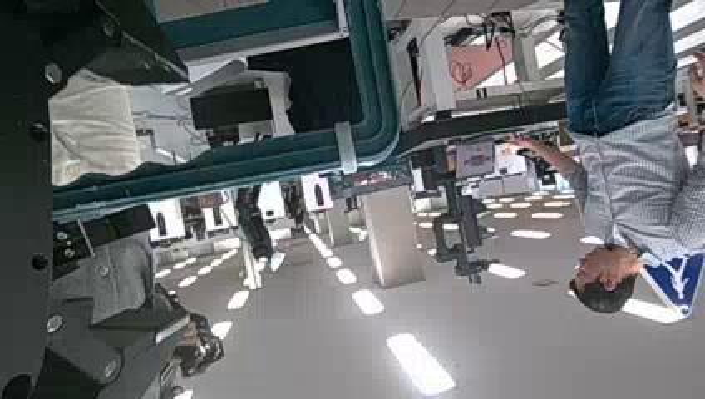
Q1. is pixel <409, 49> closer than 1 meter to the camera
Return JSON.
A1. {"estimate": false}

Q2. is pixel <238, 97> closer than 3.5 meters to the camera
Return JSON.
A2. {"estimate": true}

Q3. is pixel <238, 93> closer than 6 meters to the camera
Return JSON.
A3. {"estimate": true}

